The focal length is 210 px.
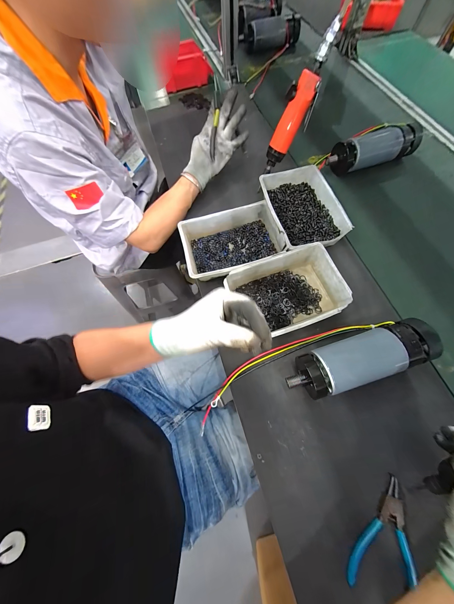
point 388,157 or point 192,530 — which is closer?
point 192,530

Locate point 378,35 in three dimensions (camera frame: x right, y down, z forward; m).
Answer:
(0.582, -1.029, 0.806)

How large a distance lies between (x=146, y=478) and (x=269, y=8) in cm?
162.0

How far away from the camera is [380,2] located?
0.79 metres

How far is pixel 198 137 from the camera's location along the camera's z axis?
1.591ft

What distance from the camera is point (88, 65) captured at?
1.530 ft

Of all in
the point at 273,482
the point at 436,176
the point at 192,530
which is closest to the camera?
the point at 273,482

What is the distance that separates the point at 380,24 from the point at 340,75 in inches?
12.94

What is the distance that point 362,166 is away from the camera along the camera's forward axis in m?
0.54

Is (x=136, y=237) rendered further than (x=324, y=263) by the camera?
Yes

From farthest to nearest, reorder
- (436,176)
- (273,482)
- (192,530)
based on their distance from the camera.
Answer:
(436,176) > (192,530) > (273,482)

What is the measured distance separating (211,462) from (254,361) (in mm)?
249

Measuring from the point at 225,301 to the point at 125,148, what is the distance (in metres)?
0.56

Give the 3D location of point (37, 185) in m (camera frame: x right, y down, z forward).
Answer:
(-0.348, -0.214, 0.383)

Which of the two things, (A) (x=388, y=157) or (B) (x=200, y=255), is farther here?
(A) (x=388, y=157)

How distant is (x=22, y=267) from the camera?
146.0 cm

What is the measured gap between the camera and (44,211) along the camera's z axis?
0.53 m

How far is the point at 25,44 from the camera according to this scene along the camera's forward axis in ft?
1.08

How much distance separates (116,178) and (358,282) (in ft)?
1.95

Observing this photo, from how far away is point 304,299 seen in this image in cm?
41.8

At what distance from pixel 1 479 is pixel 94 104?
0.67 metres

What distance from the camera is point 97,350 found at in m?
0.35

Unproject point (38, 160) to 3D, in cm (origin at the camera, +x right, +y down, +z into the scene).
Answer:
(-31.2, -23.6, 34.6)
